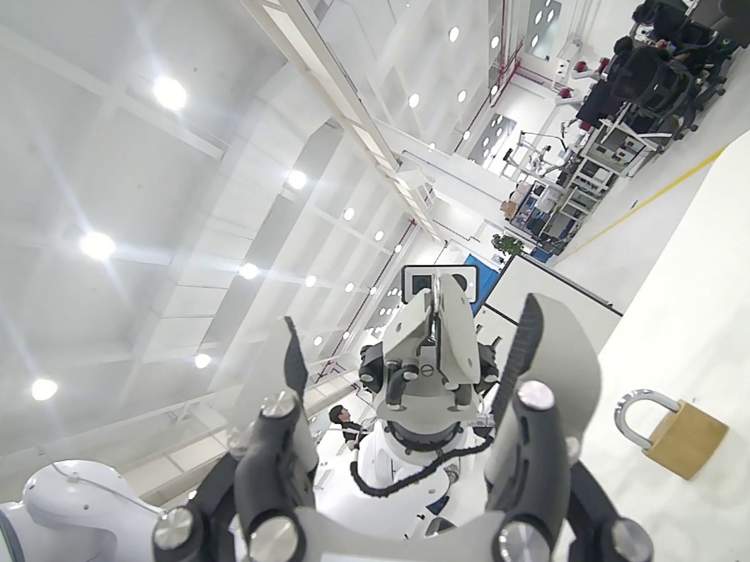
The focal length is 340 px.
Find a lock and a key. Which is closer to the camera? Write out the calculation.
Lock: at (678, 438), depth ≈ 21.1 cm
Key: at (435, 300), depth ≈ 18.9 cm
Compare the depths: 18.9 < 21.1
Closer to the camera: key
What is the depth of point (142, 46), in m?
2.15
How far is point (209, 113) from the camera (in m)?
2.80
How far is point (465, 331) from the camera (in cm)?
18.9
